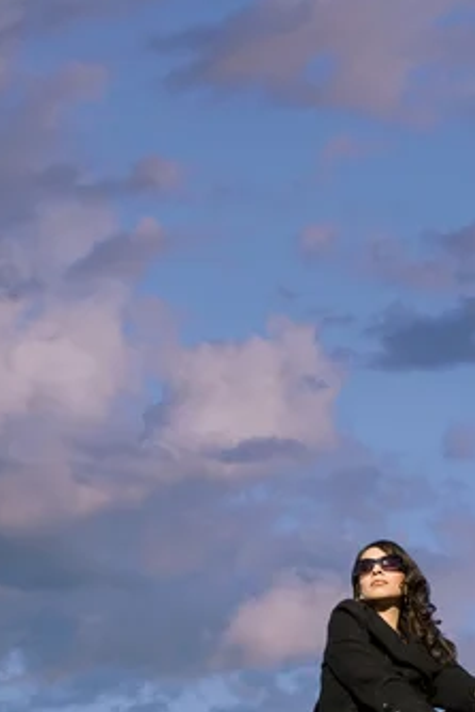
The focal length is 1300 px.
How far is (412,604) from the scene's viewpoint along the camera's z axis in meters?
5.23

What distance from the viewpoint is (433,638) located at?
16.9 ft

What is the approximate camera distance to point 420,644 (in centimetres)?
512

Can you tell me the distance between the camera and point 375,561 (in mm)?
5270

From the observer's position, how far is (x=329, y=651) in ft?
15.9

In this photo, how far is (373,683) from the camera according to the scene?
456cm

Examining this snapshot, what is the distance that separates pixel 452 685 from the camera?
487 cm

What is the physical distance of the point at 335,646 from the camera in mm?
4793

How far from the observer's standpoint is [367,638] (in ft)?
15.8
